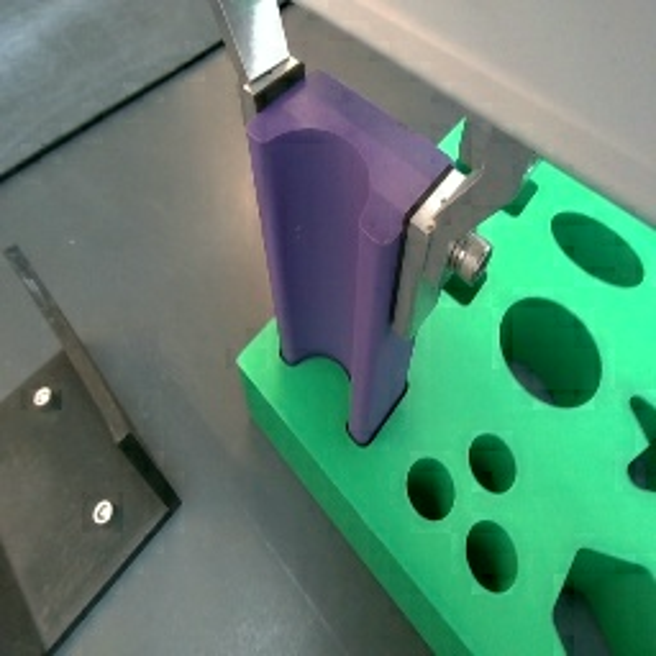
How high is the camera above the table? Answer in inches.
The camera is at 9.0 inches.
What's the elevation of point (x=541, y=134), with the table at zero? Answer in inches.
Its height is 7.4 inches.
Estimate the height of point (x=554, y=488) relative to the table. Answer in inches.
Its height is 2.0 inches.
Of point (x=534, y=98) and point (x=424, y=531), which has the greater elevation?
Point (x=534, y=98) is higher.
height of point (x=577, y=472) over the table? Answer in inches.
It's 2.0 inches up.
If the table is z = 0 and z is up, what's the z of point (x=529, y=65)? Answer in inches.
Its height is 7.7 inches.
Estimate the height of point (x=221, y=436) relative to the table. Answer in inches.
Its height is 0.0 inches.
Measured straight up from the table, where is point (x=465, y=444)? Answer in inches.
Its height is 2.0 inches.
